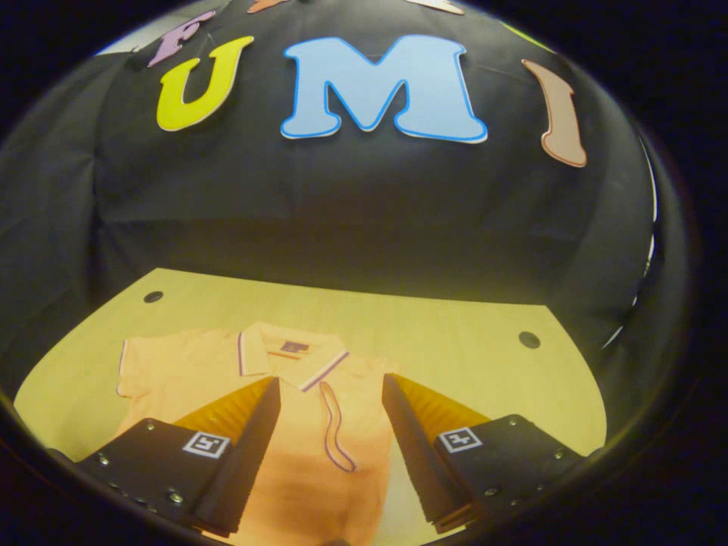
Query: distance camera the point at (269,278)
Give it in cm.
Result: 50.9 cm
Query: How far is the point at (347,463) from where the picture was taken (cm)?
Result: 17.7 cm
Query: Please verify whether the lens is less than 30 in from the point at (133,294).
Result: yes
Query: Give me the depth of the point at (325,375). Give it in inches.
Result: 12.0 in
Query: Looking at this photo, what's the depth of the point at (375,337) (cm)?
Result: 39.2 cm
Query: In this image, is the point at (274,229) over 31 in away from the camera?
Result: no
